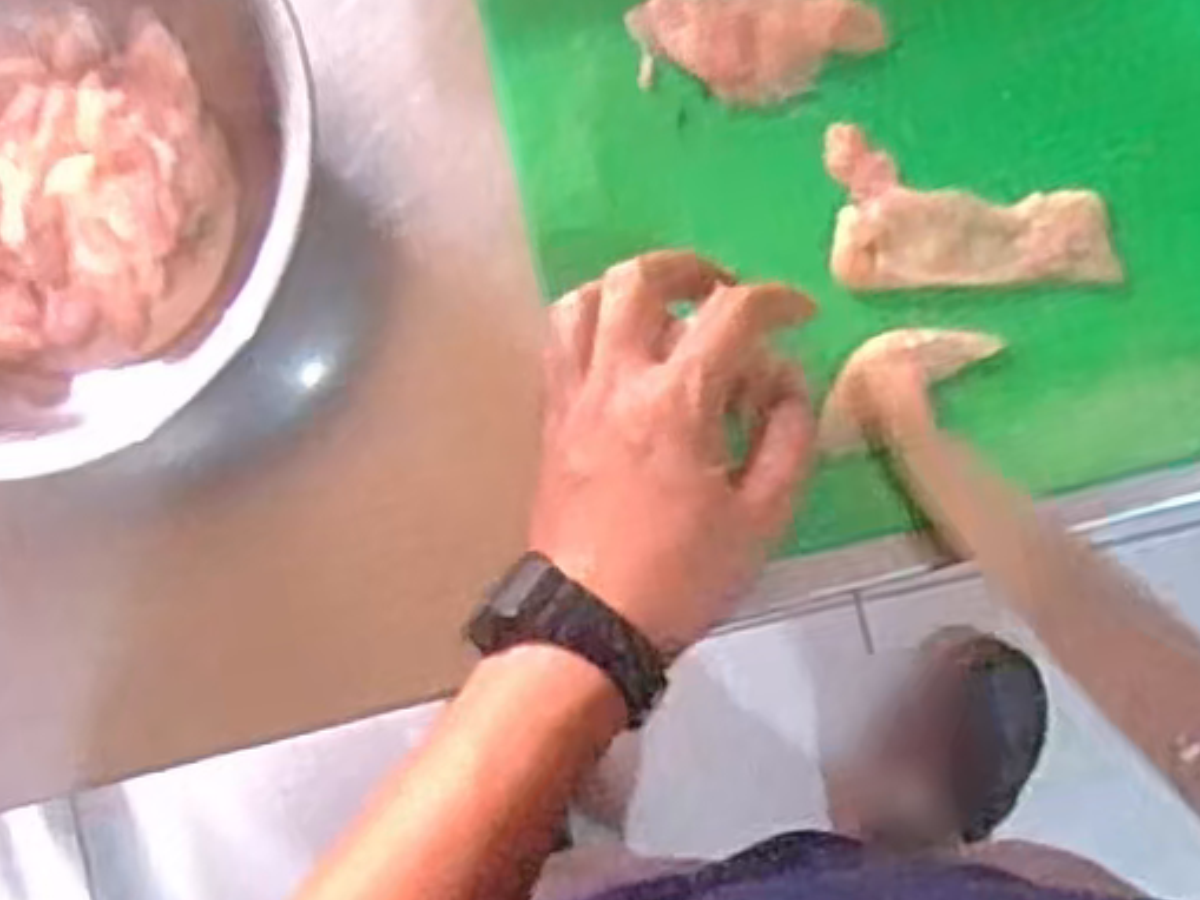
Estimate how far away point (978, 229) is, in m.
0.554
